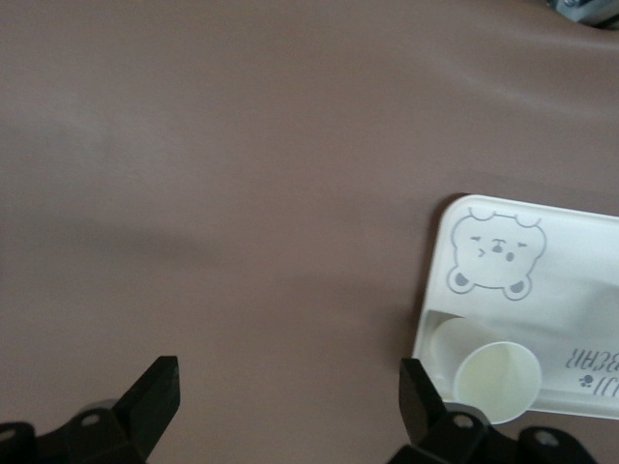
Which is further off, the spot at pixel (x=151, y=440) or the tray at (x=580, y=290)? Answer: the tray at (x=580, y=290)
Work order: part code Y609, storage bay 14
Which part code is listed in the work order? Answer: Part code Y609
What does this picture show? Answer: A white tray with a bear drawing and a pale cup lying on it rests on a brownish surface, with black gripper fingers at the bottom edge.
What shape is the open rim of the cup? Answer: The rim of the cup is round.
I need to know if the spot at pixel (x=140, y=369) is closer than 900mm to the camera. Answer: yes
